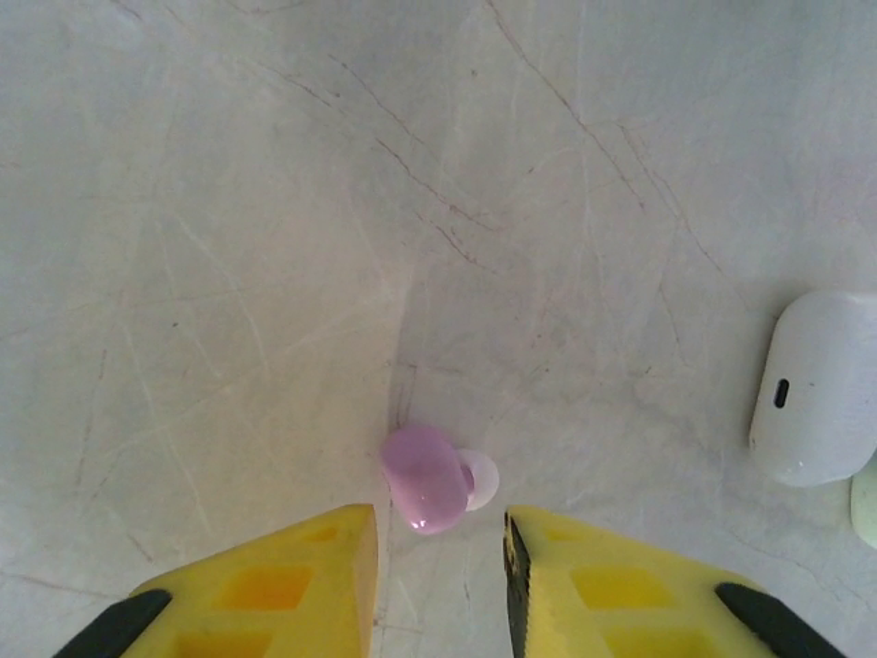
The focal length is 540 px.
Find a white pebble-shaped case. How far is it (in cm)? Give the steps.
Pixel: (814, 392)
Edges: (812, 292), (812, 485)
Size in pixels = 485 - 292 = 193 px
Physical size: about 5.7 cm
Distance from the camera = focal length * physical size / size in pixels = 540 * 5.7 / 193 = 15.9 cm
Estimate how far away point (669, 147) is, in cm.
12.2
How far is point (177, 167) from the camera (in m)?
0.079
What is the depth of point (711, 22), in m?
0.119
